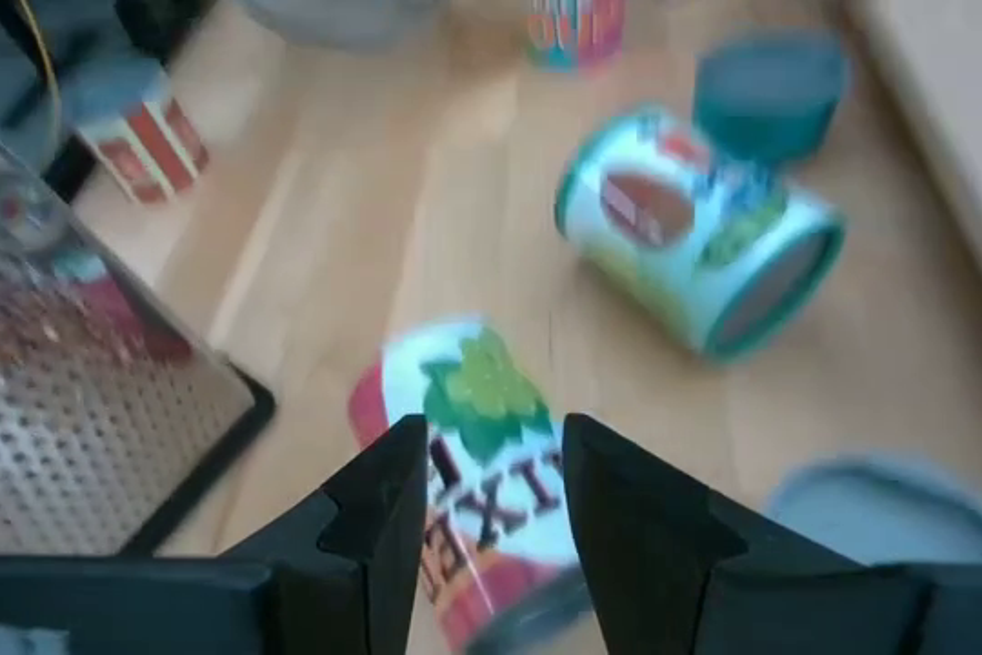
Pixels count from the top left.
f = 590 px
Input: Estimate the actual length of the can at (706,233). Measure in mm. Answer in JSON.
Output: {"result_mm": 102}
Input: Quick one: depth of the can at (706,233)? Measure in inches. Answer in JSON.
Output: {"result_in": 7.6}
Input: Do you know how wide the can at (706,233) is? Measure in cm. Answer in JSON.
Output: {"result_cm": 5.9}
